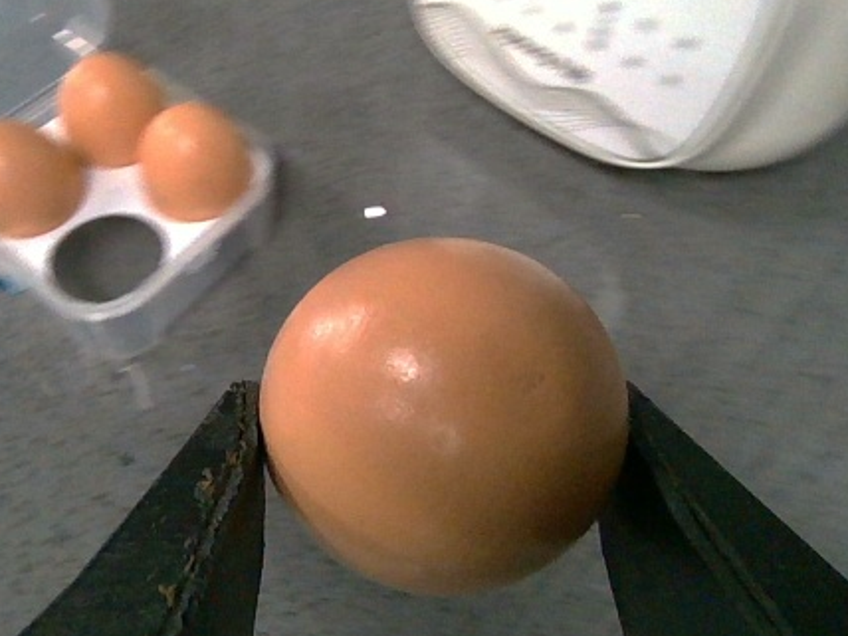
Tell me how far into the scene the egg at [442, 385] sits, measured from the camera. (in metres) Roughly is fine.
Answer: 0.08
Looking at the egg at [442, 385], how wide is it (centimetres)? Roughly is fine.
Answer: 4
